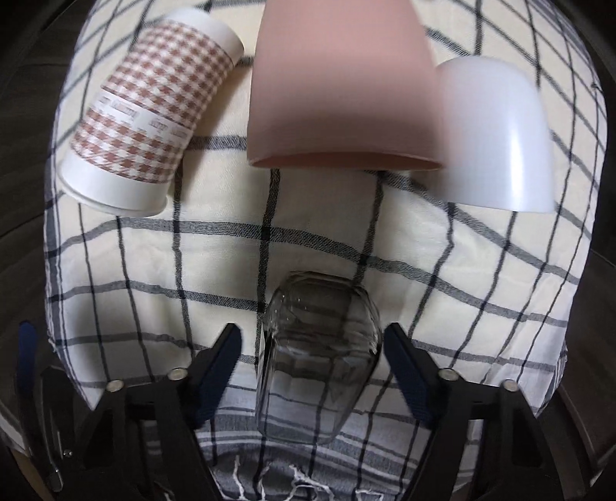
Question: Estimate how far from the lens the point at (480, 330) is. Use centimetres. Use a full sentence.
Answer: The photo places the point at (480, 330) at a depth of 14.0 cm.

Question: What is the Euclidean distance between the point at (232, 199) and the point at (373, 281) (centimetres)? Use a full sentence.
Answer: A string stretched from the point at (232, 199) to the point at (373, 281) would measure 8.8 cm.

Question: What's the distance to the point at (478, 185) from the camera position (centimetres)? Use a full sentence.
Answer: In this image, the depth of the point at (478, 185) is roughly 6.7 cm.

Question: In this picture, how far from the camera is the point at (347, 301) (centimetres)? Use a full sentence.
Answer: The camera is separated from the point at (347, 301) by 11.6 cm.

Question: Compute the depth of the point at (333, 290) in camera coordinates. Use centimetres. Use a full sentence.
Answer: The point at (333, 290) sits 12.1 cm from the camera.

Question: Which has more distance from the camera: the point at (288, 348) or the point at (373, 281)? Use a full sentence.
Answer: As for the point at (373, 281) and the point at (288, 348), the farther away is the point at (373, 281).

